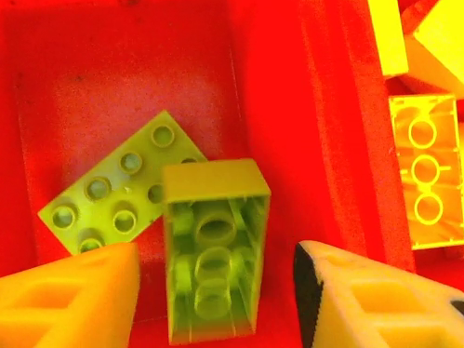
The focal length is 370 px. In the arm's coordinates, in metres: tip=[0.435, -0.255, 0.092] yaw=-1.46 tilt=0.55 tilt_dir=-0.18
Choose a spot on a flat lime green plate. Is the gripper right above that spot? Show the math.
Flat lime green plate: pixel (114, 200)
Going straight down, the gripper lands at: (199, 238)
Offset right in the picture ~ -0.030 m
Offset up in the picture ~ 0.010 m
Picture right, in the arm's axes = (cos(yaw), sin(yaw)) = (cos(-1.46), sin(-1.46)) = (0.111, -0.994)
Picture up, in the arm's axes = (-sin(yaw), cos(yaw)) = (0.994, 0.111)
Move = offset right * picture right + offset up * picture up = -0.030 * (0.111, -0.994) + 0.010 * (0.994, 0.111) = (0.007, 0.031) m
Target = tip + move = (0.435, -0.255) + (0.007, 0.031) = (0.442, -0.224) m
Distance to move = sqrt(0.007**2 + 0.031**2) = 0.032 m
Lined up (within 0.02 m)? 0.032 >= 0.02, so no
